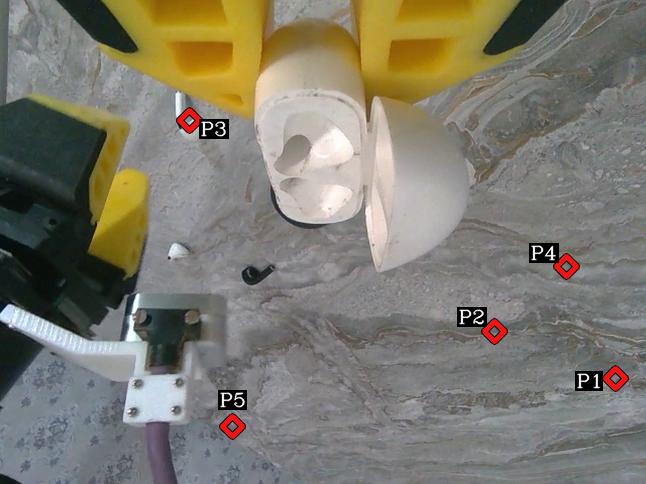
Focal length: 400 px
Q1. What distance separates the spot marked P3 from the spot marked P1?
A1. About 37.4 centimetres

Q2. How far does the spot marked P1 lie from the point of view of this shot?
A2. About 30.6 centimetres

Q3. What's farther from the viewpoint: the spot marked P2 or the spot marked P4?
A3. The spot marked P2

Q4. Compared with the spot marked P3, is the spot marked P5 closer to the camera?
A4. No

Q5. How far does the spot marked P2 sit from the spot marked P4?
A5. About 8.2 centimetres

